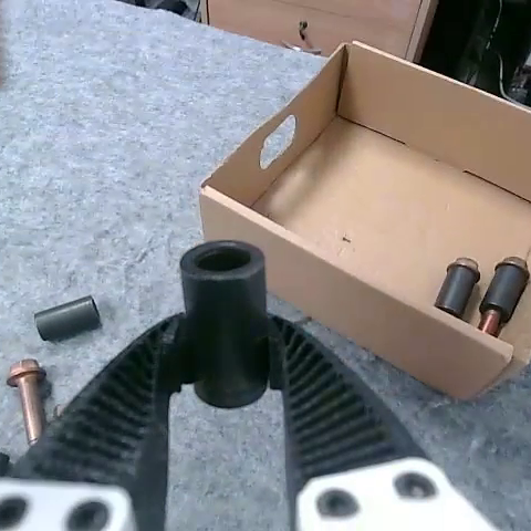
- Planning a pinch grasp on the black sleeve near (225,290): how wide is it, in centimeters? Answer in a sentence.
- For the black sleeve near (225,290), the width is 2.0 cm.
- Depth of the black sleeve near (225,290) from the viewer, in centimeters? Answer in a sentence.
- The black sleeve near (225,290) appears at a camera distance of 11.7 cm.
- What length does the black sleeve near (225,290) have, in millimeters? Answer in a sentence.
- In real life, the black sleeve near (225,290) is about 44 mm long.
